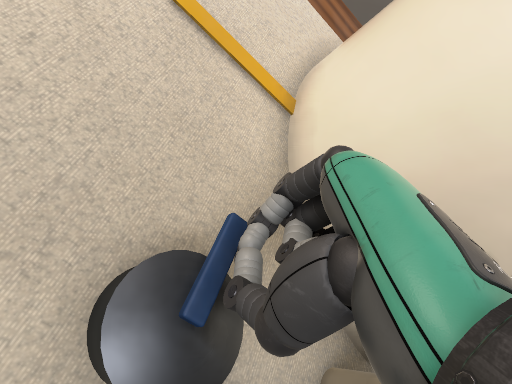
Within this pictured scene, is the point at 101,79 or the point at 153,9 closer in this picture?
the point at 101,79

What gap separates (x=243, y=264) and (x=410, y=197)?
9.2cm

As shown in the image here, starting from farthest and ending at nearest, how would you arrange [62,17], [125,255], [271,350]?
[62,17] → [125,255] → [271,350]

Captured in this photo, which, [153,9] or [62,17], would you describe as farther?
[153,9]

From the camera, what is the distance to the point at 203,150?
0.27 m

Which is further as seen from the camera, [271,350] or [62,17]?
[62,17]

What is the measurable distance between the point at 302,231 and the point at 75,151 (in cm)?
15.4

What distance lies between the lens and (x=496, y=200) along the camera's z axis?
18.4cm

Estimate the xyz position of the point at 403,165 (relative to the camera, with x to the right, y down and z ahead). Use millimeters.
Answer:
(105, -19, 224)

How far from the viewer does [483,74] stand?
0.19 m

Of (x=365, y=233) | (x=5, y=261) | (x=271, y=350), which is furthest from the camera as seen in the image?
(x=5, y=261)

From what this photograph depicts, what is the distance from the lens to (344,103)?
280 millimetres

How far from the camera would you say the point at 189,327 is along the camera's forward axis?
0.16 m

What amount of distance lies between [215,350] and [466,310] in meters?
0.14

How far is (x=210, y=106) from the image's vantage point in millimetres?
286

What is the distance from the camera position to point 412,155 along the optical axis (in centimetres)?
22.0

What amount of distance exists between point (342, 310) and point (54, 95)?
8.62 inches

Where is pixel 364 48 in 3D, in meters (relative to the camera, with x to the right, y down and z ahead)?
(0.100, -0.133, 0.290)

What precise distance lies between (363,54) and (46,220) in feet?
0.92

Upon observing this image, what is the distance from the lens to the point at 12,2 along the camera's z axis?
21.0 cm

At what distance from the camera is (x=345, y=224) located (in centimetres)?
10.3

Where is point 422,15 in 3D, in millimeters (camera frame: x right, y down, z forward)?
(128, -136, 242)

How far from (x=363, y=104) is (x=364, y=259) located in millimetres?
204
